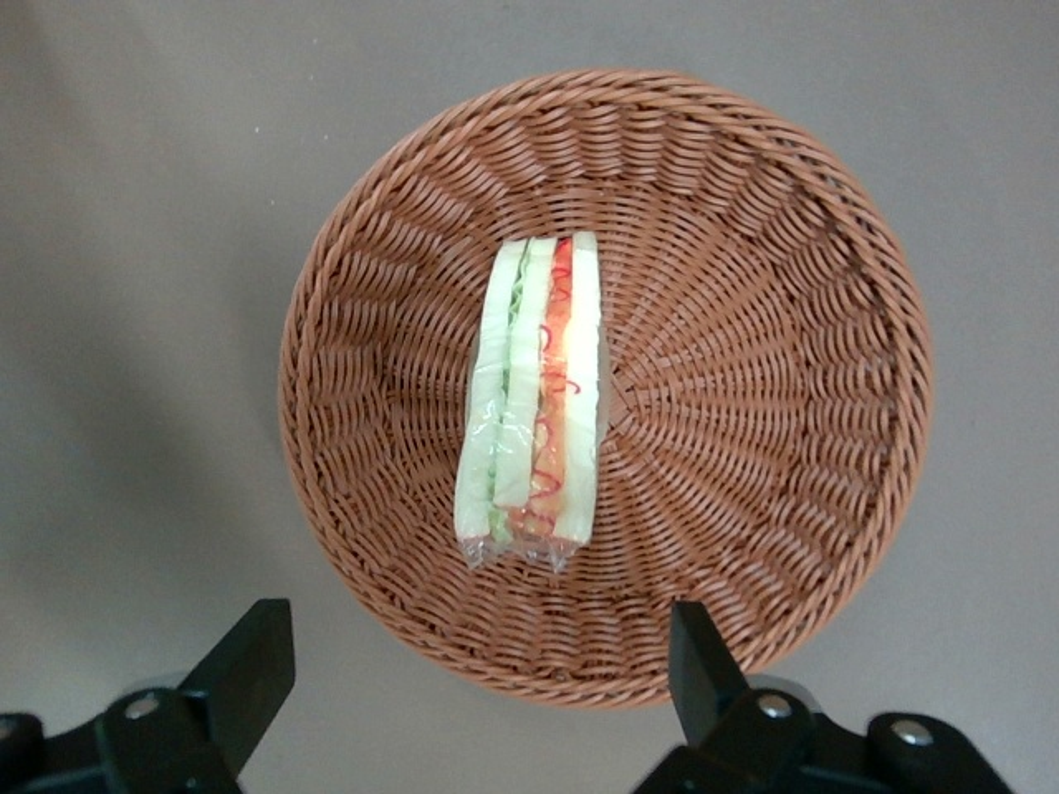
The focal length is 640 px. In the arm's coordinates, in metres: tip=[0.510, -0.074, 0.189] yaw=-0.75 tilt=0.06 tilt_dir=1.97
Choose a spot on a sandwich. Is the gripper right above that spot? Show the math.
Sandwich: pixel (533, 397)
Spot straight below the gripper: (507, 531)
Gap right in the picture ≈ 0.009 m
Gap up in the picture ≈ 0.044 m
Picture right, in the arm's axes = (cos(yaw), sin(yaw)) = (cos(-0.75), sin(-0.75)) = (0.732, -0.682)
Picture up, in the arm's axes = (-sin(yaw), cos(yaw)) = (0.682, 0.732)
Move = gap right × picture right + gap up × picture up = 0.009 × (0.732, -0.682) + 0.044 × (0.682, 0.732) = (0.037, 0.026) m
Goal = tip + move = (0.510, -0.074) + (0.037, 0.026) = (0.547, -0.048) m
Distance to move = √(0.037² + 0.026²) = 0.045 m
Lined up (within 0.02 m)? 0.045 ≥ 0.02, so no
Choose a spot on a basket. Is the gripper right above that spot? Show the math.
Basket: pixel (776, 366)
Spot straight below the gripper: (507, 531)
Gap right in the picture ≈ 0.126 m
Gap up in the picture ≈ 0.048 m
Picture right, in the arm's axes = (cos(yaw), sin(yaw)) = (cos(-0.75), sin(-0.75)) = (0.732, -0.682)
Picture up, in the arm's axes = (-sin(yaw), cos(yaw)) = (0.682, 0.732)
Move = gap right × picture right + gap up × picture up = 0.126 × (0.732, -0.682) + 0.048 × (0.682, 0.732) = (0.125, -0.051) m
Goal = tip + move = (0.510, -0.074) + (0.125, -0.051) = (0.635, -0.125) m
Distance to move = √(0.125² + (-0.051)²) = 0.135 m
Lined up (within 0.02 m)? 0.135 ≥ 0.02, so no
